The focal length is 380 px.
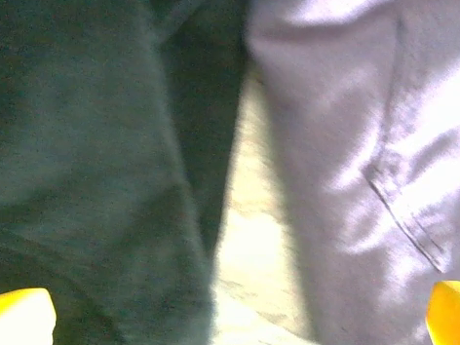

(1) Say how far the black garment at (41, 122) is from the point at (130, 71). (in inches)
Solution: 1.5 inches
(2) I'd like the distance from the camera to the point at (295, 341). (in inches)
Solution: 7.7 inches
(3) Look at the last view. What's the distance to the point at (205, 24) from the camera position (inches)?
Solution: 6.0 inches
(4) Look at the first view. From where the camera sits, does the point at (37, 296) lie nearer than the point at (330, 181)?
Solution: yes
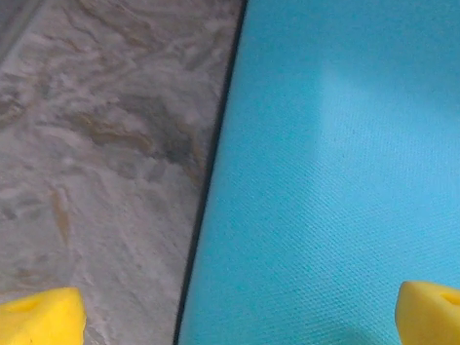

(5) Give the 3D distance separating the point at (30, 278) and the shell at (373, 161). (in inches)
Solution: 10.9 inches
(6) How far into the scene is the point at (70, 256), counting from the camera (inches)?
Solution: 12.0 inches
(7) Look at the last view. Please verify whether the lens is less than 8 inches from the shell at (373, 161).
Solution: yes
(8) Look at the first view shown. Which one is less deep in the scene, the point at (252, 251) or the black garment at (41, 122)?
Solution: the black garment at (41, 122)
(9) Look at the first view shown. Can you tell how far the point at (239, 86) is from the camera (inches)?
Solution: 6.5 inches
